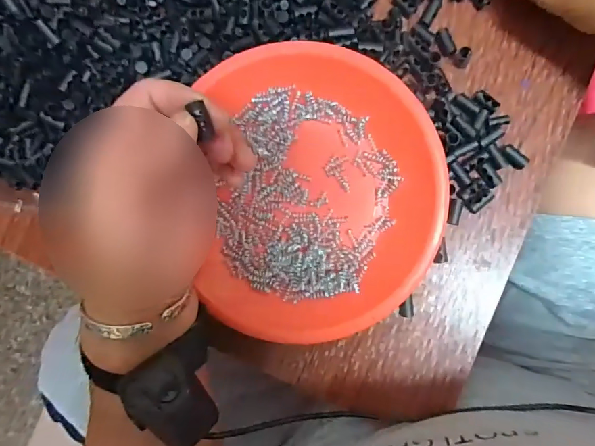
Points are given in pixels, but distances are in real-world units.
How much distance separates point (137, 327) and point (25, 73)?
206 millimetres

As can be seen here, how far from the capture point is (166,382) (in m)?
0.214

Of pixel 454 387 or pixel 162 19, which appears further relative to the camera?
pixel 162 19

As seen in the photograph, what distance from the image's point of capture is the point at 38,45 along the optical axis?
0.308 meters

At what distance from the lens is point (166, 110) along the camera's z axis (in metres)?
0.211

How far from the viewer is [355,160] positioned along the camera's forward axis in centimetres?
30.3

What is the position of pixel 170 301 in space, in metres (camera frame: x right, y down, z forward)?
(-0.069, 0.043, 0.237)

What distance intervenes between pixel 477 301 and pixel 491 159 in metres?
0.100

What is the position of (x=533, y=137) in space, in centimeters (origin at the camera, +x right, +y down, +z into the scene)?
(16.6, -6.0, 29.5)

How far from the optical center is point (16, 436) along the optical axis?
935 mm

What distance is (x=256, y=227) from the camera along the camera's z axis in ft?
1.023

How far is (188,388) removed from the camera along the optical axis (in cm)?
21.2

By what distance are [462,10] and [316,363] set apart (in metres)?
0.274

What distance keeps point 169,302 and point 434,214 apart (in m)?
0.172

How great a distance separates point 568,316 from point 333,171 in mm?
206

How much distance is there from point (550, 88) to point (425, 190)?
11.7 cm

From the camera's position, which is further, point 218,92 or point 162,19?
point 162,19

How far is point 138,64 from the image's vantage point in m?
0.322

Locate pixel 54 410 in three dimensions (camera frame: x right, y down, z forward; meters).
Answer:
(-0.200, 0.155, 0.364)

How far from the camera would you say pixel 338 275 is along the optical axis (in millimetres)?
303
